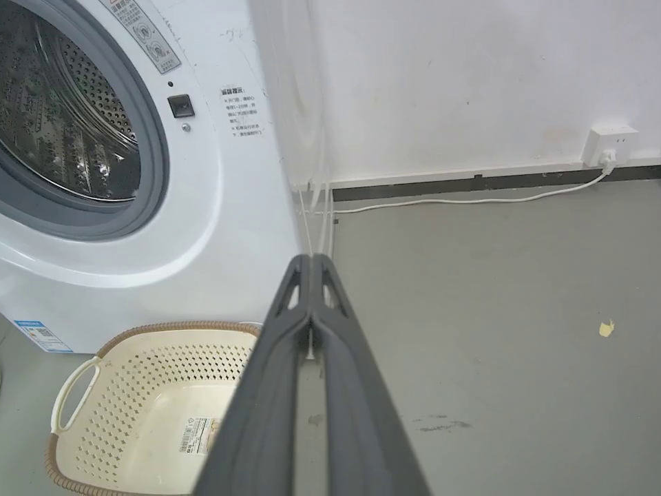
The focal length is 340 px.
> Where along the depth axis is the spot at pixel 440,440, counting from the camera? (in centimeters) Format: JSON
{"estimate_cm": 52.0}
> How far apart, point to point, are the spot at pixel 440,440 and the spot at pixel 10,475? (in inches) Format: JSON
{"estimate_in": 28.5}
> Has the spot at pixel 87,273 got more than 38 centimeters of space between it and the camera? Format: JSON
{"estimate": true}
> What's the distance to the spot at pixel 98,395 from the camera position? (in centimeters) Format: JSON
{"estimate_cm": 49.3}
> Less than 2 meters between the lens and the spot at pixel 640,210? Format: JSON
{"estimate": true}
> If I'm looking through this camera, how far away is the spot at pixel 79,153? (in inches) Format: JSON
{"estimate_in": 22.3}
